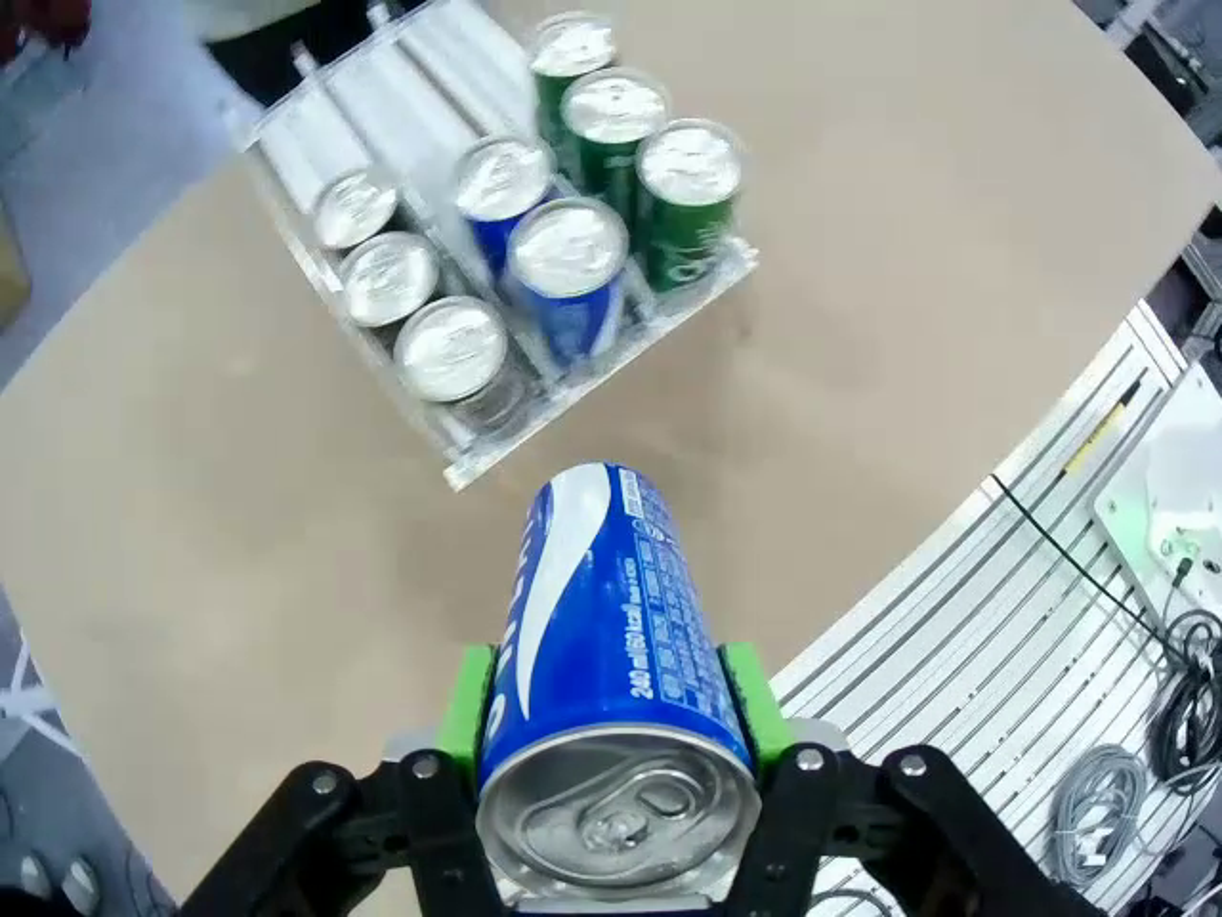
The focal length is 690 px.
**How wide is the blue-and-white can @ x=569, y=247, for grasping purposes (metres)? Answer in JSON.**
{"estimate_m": 0.051}

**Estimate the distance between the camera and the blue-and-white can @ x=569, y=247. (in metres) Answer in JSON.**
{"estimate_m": 0.312}

